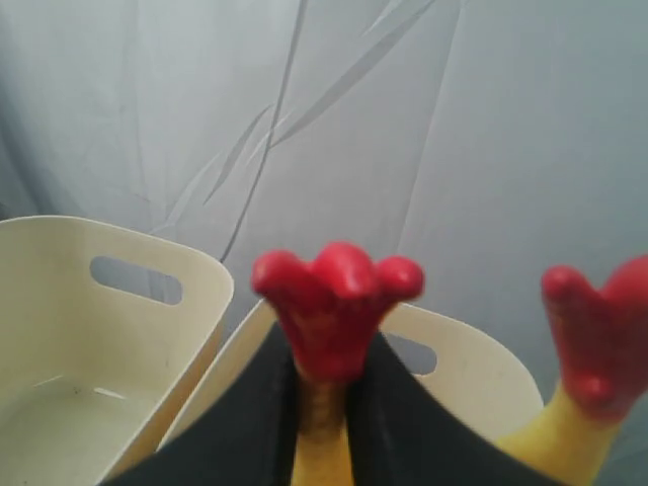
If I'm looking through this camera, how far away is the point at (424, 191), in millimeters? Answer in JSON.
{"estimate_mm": 458}
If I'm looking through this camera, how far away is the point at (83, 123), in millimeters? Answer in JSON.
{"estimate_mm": 543}
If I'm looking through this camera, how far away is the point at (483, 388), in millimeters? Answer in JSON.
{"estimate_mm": 330}
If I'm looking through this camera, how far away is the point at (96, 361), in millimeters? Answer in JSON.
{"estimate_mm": 409}
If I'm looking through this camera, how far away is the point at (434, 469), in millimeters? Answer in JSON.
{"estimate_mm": 61}
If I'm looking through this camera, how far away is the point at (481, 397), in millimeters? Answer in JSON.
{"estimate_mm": 332}
